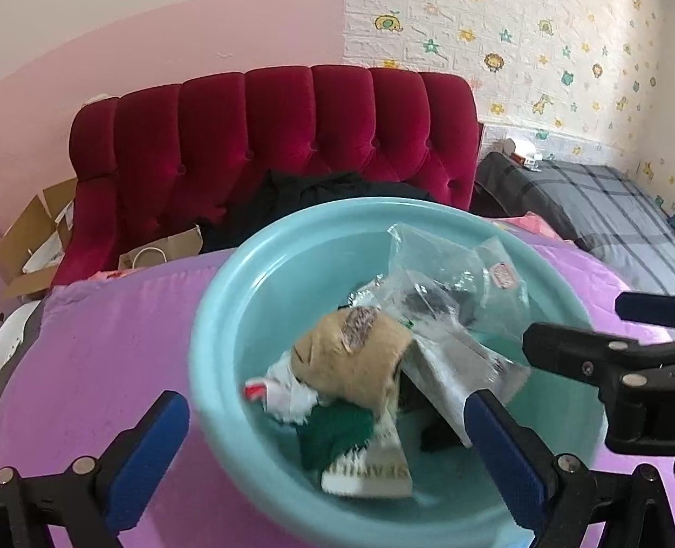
Input: Please estimate how far the point at [222, 424] lies from the point at [427, 325].
[1] 0.11 m
[2] 0.15 m
[3] 0.08 m
[4] 0.21 m
Output: [2] 0.15 m
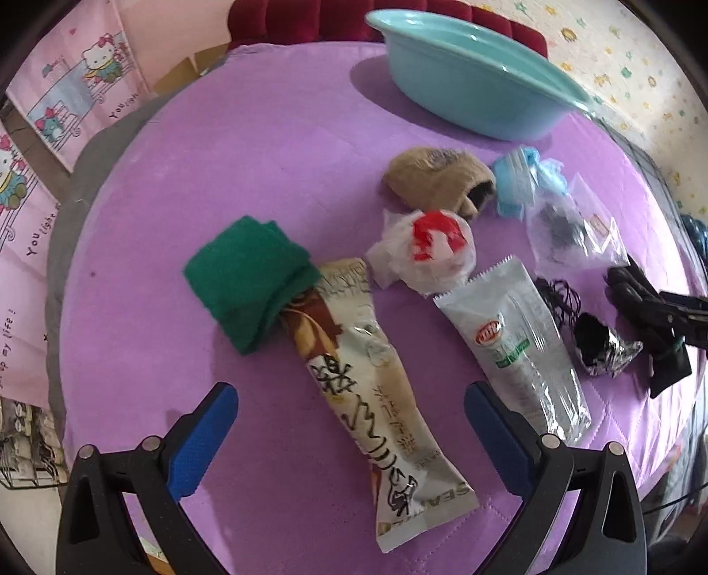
Input: Please estimate how far the point at [267, 249] lies from the point at [571, 300].
[1] 0.22 m
[2] 0.11 m
[3] 0.44 m
[4] 0.90 m
Output: [1] 0.22 m
